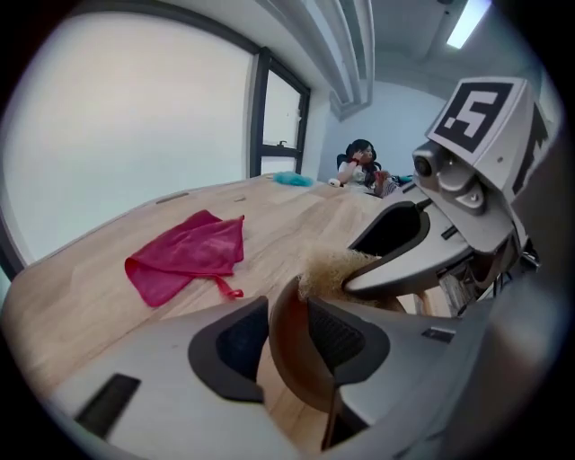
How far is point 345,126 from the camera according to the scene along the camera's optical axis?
6.444 feet

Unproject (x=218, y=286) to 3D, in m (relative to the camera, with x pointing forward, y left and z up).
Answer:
(0.144, 0.080, -0.071)

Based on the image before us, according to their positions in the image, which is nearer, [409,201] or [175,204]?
[409,201]

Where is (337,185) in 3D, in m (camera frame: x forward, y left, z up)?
(0.687, -0.276, 0.221)

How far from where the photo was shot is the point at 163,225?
237 millimetres

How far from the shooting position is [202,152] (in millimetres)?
701

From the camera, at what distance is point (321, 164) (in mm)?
1669

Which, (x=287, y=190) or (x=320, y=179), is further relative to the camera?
(x=320, y=179)

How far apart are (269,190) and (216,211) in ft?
0.804

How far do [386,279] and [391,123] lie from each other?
111.02 inches

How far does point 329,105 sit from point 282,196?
1.645m

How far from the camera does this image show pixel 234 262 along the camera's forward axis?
6.95 inches

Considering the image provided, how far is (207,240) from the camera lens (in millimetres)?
195

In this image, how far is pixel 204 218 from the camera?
22.8cm

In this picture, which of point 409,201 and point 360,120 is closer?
point 409,201

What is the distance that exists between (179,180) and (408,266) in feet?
3.085

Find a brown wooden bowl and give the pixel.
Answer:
[291,359]

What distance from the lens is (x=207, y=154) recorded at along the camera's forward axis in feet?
2.408
